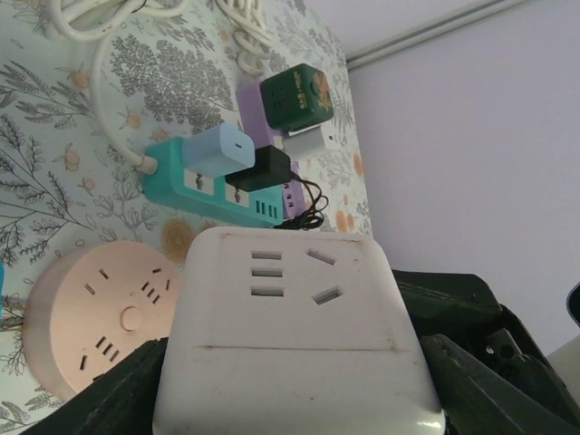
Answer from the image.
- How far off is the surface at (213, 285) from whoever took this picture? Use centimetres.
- I'd estimate 9.4 cm.
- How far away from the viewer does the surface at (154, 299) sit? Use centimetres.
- Depth: 26.5 cm.
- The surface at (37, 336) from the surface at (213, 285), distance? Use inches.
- About 6.7 in apart.
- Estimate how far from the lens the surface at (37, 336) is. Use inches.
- 8.2 in from the camera.
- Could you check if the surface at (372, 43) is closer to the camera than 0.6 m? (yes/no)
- No.
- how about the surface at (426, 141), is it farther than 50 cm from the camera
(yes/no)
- Yes.
